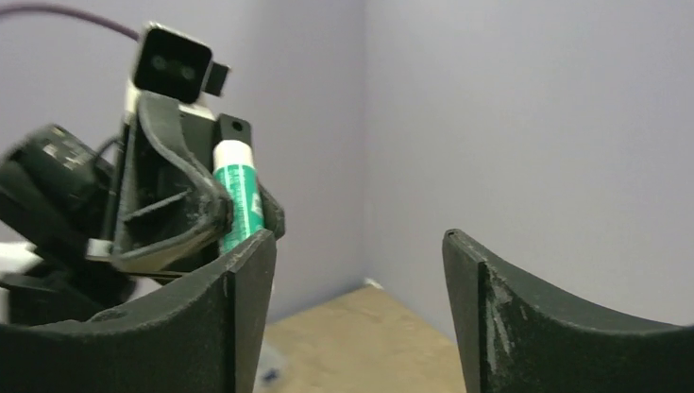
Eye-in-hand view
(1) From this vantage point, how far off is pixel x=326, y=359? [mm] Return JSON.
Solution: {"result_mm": 778}
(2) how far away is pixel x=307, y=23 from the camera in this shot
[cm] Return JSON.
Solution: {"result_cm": 80}
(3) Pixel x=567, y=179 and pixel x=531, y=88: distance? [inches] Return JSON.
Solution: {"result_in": 6}
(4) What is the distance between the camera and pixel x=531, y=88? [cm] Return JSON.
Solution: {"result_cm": 58}
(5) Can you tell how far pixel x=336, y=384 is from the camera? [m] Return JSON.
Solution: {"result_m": 0.72}
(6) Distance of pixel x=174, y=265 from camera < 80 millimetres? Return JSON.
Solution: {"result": false}
